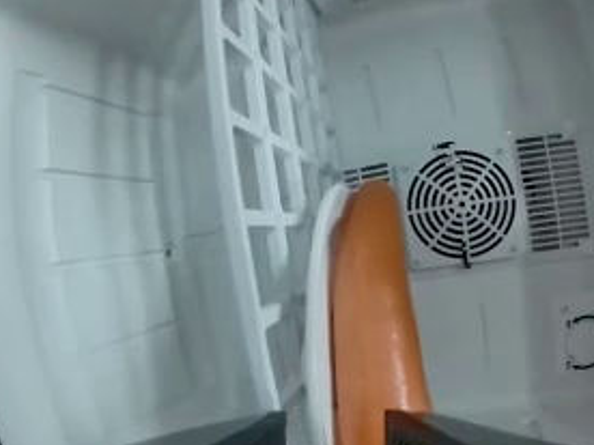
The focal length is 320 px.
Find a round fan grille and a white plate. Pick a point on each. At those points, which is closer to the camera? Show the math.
Round fan grille: pixel (459, 203), depth ≈ 23.7 cm
White plate: pixel (321, 413), depth ≈ 12.7 cm
Comparison: 12.7 < 23.7
Closer to the camera: white plate
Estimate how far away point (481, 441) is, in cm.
7.5
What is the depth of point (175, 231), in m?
0.286
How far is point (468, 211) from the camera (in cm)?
23.6
